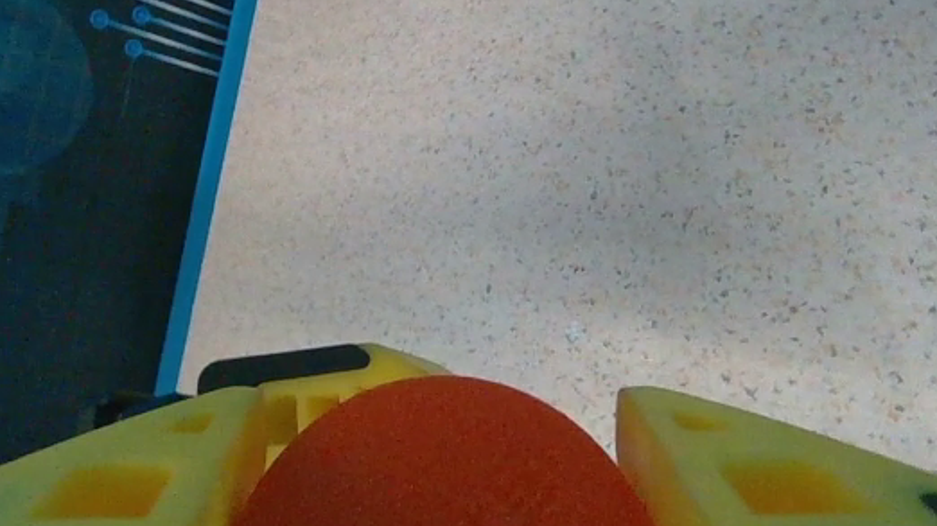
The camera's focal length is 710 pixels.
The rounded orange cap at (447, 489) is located 20 millimeters from the end effector's fingertips.
